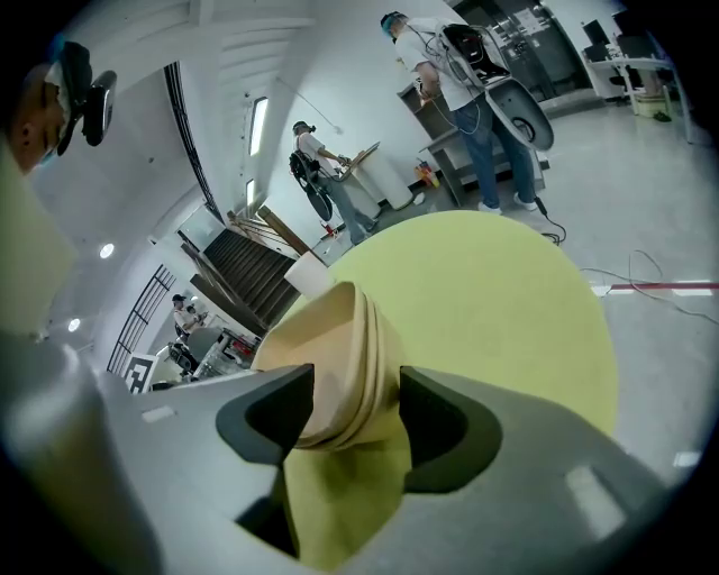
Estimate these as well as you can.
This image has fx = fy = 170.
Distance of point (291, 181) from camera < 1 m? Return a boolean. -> false
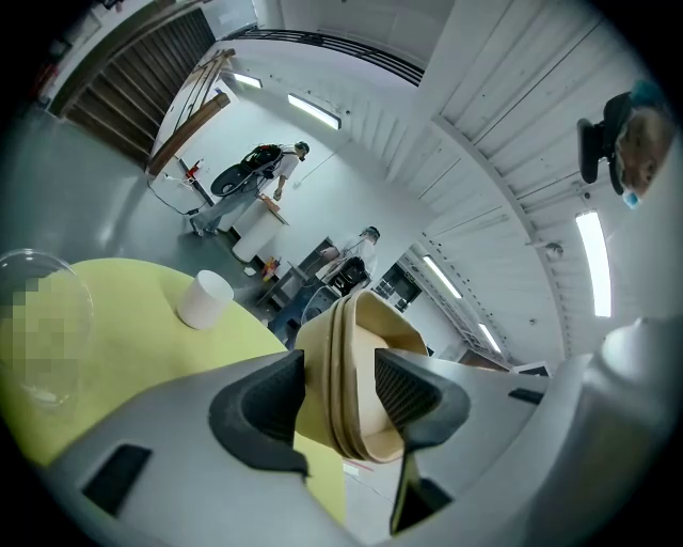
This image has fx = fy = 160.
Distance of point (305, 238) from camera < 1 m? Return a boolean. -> false
